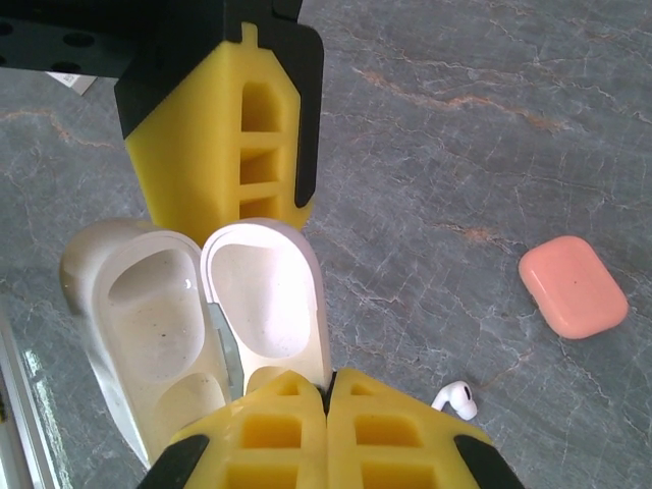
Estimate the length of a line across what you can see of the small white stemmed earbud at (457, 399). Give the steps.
Real span ≈ 1.7 cm
Endpoints: (454, 409), (463, 382)
Span in pixels = √((463 - 454)² + (409 - 382)²) = 28 px
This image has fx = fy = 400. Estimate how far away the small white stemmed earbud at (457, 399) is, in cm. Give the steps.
Distance from the camera = focal length × real span / span in pixels = 400 × 1.7 / 28 = 24.3 cm
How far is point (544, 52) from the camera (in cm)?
31.1
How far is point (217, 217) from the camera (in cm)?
8.5
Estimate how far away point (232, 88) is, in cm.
7.6
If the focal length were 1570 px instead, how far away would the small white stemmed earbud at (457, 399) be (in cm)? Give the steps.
Distance from the camera = focal length × real span / span in pixels = 1570 × 1.7 / 28 = 95.3 cm
